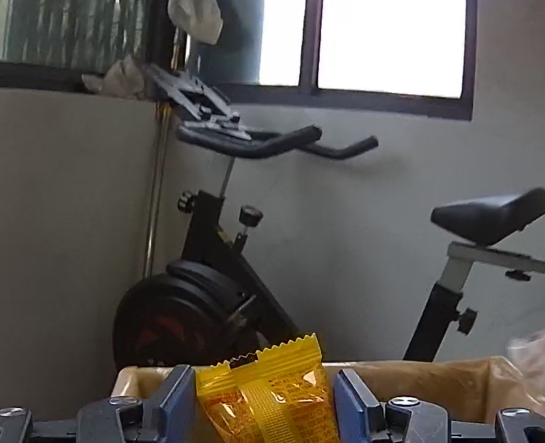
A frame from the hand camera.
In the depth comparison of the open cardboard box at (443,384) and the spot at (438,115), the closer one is the open cardboard box at (443,384).
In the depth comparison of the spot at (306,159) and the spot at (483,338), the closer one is the spot at (483,338).
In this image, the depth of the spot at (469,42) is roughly 1.25m.
